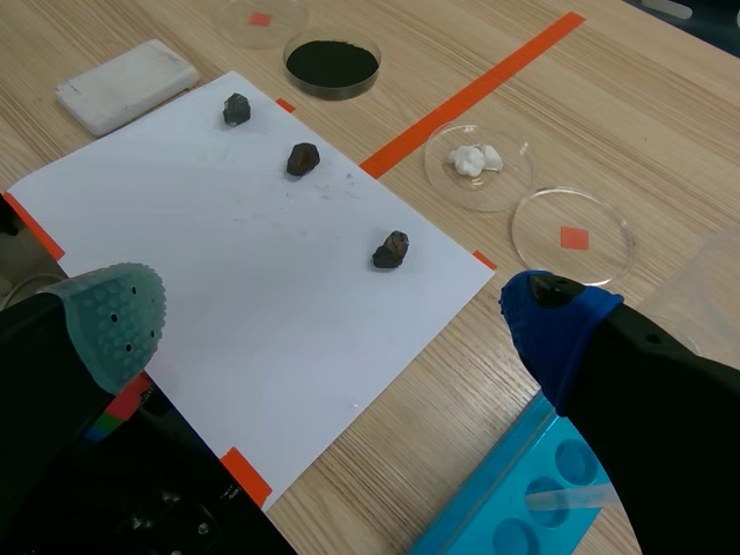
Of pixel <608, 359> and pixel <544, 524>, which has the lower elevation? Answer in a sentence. It's pixel <544, 524>.
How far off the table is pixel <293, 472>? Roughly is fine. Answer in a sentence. Its height is 0 centimetres.
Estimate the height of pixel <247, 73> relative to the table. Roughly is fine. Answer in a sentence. It's 0 centimetres up.
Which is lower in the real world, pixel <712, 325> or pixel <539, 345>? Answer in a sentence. Pixel <712, 325> is lower.
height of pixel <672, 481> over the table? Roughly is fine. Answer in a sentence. Its height is 21 centimetres.
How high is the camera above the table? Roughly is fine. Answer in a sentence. The camera is at 28 centimetres.
